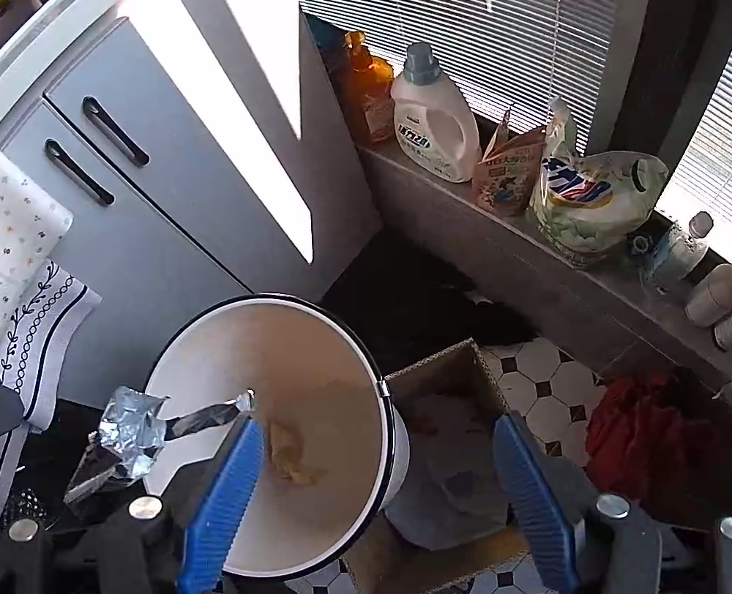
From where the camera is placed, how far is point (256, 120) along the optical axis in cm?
59.9

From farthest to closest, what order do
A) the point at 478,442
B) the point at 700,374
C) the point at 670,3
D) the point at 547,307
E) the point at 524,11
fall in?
the point at 547,307 > the point at 478,442 > the point at 700,374 > the point at 524,11 > the point at 670,3

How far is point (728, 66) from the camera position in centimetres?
31.8

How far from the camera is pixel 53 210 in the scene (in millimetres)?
378

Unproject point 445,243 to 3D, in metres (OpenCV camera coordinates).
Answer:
(0.170, -0.114, 0.955)

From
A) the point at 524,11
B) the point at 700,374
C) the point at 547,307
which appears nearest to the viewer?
the point at 524,11

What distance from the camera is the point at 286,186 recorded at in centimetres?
73.5

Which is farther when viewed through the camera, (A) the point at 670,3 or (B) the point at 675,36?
(B) the point at 675,36

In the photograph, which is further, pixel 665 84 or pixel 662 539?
pixel 665 84

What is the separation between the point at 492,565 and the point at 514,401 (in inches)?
19.37

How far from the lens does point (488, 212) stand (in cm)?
72.7

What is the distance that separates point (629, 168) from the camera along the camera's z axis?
47.0cm

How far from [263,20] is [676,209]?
626mm

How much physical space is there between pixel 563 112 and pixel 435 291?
61.9cm

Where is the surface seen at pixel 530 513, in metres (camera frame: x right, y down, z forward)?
(0.034, 0.046, 0.082)

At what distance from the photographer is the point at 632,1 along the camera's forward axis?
1.148ft

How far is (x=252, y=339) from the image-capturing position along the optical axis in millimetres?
427

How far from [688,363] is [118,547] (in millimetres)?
796

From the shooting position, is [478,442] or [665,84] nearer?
[665,84]

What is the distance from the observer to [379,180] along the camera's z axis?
89.4 centimetres

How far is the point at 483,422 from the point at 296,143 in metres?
0.577

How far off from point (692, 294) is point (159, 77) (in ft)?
2.631

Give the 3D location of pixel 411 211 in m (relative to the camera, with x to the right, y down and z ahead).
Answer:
(0.095, -0.179, 0.923)
